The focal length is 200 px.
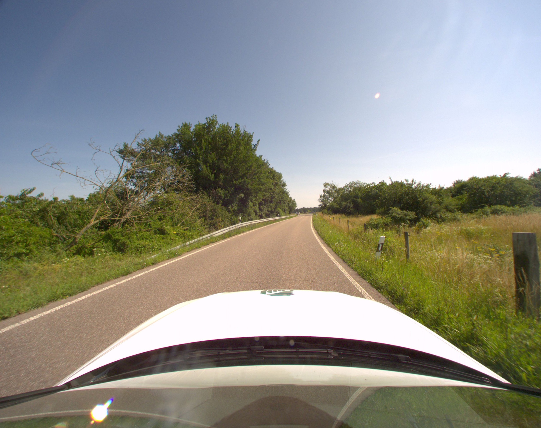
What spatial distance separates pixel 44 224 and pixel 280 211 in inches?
1931

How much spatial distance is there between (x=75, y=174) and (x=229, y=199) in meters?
13.6

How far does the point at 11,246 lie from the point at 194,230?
7.53m

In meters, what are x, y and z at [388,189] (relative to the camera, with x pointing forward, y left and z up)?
(23.82, -13.46, 2.68)

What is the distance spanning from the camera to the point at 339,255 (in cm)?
709

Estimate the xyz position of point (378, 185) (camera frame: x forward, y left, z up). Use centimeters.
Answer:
(5337, -2744, 713)

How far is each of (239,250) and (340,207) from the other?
69.8 meters

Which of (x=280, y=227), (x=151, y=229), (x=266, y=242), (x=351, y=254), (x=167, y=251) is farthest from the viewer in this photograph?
(x=280, y=227)

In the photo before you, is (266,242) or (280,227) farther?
(280,227)

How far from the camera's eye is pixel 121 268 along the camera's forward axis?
5296 millimetres

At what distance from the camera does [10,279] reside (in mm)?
4399

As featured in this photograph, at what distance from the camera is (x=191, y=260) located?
6.85 meters

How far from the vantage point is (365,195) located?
56.7 m

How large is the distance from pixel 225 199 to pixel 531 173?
269 feet

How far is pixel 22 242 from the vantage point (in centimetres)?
768

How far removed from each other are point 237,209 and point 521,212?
92.2 ft

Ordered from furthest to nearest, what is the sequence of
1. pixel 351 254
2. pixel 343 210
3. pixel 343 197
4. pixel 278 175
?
pixel 343 197 → pixel 343 210 → pixel 278 175 → pixel 351 254

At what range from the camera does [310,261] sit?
6.28 m

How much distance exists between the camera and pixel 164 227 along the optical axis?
37.7 ft

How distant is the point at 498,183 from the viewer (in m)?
30.8

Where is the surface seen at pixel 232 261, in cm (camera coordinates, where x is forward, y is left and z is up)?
(652, 135, -153)

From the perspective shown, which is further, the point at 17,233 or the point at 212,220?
the point at 212,220
